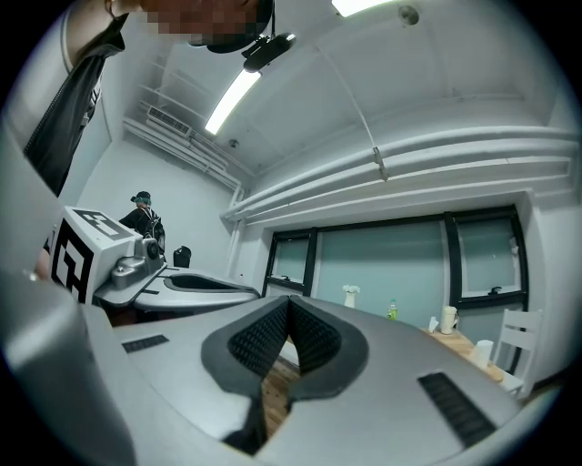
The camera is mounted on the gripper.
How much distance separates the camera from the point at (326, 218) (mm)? 1692
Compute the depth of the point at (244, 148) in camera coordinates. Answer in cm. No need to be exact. 249
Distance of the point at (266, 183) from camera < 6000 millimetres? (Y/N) Y
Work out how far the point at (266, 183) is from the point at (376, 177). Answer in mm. 2132
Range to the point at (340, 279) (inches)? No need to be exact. 64
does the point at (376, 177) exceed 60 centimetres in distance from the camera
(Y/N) Y
